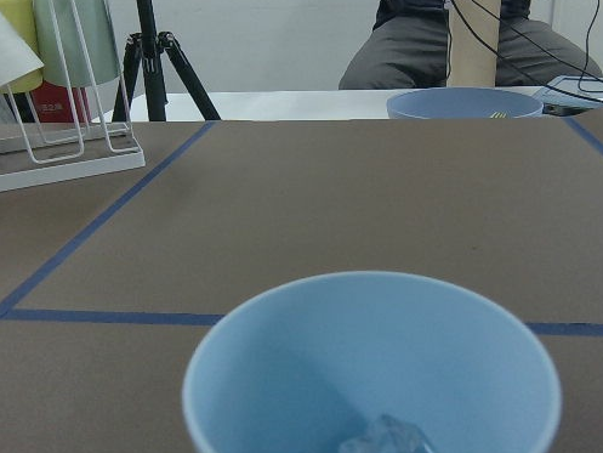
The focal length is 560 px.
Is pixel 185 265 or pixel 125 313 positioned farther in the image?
pixel 185 265

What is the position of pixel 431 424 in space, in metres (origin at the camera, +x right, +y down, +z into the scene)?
(0.035, 0.054, 0.154)

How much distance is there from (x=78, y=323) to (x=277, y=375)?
18.1cm

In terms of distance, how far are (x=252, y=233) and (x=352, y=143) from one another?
0.213 metres

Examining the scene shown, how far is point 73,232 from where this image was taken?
1.310ft

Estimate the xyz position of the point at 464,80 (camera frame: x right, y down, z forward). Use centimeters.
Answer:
(34.7, -31.1, 118.1)

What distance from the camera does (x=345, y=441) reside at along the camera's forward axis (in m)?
0.162

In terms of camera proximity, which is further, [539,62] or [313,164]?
[539,62]

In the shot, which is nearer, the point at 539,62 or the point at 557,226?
the point at 557,226

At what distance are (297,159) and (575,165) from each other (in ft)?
0.791

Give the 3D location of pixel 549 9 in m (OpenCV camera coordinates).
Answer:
(1.029, -0.904, 2.275)

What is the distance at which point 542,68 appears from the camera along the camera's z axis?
130.6cm

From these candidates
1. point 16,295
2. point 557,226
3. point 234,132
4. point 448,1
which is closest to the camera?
point 16,295

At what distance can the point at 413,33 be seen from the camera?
56.65 inches

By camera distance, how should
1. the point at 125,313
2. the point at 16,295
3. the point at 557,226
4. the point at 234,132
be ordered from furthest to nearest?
the point at 234,132 > the point at 557,226 > the point at 16,295 > the point at 125,313

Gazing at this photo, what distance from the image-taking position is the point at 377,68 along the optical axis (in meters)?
1.366

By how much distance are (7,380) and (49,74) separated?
0.353 m

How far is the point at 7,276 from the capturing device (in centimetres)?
34.8

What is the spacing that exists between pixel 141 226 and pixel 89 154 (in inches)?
7.63

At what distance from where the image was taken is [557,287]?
0.979ft

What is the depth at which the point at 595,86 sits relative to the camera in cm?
106.6

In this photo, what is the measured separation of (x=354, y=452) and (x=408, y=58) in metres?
1.361

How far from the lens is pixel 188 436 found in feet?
0.723
